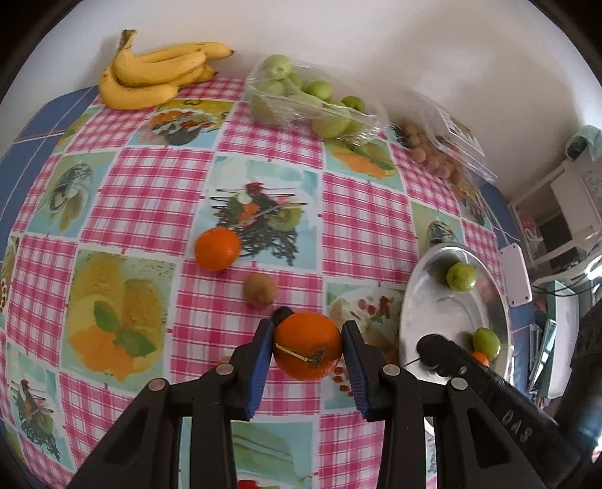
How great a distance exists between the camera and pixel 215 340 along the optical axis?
0.163 metres

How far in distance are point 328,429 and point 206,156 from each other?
29.2cm

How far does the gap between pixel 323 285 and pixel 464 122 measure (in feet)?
1.414

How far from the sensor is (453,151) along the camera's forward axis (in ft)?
0.863

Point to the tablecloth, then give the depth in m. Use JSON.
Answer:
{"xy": [151, 180], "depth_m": 0.186}

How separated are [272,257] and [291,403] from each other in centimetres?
12.6

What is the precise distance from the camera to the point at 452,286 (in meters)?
0.240

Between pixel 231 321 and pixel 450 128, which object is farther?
pixel 450 128

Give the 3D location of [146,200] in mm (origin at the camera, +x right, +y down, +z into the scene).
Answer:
(-153, -62, 180)

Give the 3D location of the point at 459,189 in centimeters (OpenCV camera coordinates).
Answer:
(29.6, -14.4, 35.3)

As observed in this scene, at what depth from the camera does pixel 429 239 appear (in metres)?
0.272

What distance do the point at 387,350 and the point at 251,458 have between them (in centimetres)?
15.8

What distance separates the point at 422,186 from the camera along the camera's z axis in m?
0.302

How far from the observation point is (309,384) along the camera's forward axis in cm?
17.2

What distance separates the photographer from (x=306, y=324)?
0.357ft

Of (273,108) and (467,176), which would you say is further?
(467,176)

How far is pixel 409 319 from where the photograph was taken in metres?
0.220

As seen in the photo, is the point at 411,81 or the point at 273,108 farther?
the point at 411,81
